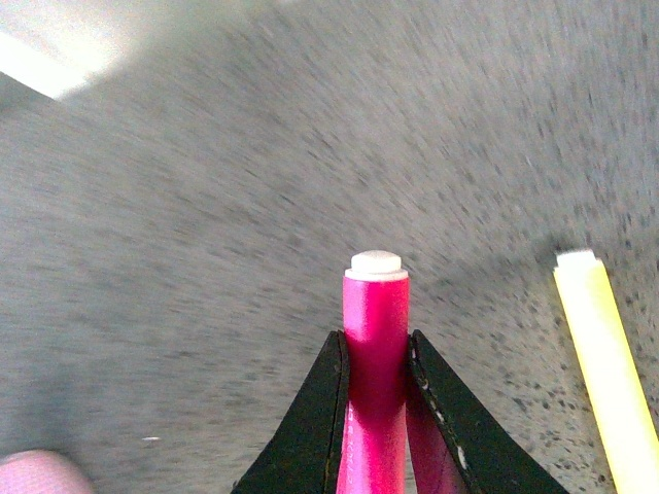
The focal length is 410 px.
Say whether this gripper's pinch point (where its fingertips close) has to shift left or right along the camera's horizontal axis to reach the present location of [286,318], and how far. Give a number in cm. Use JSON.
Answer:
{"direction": "left", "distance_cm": 2.8}

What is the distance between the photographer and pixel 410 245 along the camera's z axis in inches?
7.10

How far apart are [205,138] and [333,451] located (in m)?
0.201

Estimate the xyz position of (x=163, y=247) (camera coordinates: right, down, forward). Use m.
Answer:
(-0.090, -0.002, 0.222)

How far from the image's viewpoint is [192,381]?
201 mm

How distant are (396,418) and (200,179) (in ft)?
0.580

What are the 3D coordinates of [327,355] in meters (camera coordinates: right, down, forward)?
(0.000, 0.022, 0.087)

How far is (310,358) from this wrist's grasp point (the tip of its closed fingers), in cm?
9.0

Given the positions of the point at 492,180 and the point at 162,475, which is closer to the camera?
the point at 492,180

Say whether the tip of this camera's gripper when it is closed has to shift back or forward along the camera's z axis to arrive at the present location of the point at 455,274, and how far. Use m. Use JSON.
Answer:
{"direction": "forward", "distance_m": 0.072}

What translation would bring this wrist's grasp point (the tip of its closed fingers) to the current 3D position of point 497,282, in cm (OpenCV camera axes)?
(6.0, -1.0, 6.6)

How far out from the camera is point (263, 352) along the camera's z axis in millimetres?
192

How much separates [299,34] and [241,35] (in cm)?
3.8

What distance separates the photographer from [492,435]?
65mm

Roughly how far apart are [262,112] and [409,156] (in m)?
0.085

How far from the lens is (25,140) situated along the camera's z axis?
0.905ft

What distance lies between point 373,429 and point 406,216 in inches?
4.41

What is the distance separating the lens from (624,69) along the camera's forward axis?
6.56 inches

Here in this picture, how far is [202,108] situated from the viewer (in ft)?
0.761

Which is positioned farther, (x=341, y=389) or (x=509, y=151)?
(x=509, y=151)

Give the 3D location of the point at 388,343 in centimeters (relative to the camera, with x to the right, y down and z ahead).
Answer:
(1.3, 1.9, 8.8)

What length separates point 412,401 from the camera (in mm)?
78

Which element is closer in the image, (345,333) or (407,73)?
(345,333)

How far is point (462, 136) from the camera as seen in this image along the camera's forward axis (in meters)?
0.182

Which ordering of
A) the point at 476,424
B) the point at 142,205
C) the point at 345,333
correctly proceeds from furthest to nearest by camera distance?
the point at 142,205
the point at 345,333
the point at 476,424

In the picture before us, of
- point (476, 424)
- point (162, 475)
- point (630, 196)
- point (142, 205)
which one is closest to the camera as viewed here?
point (476, 424)
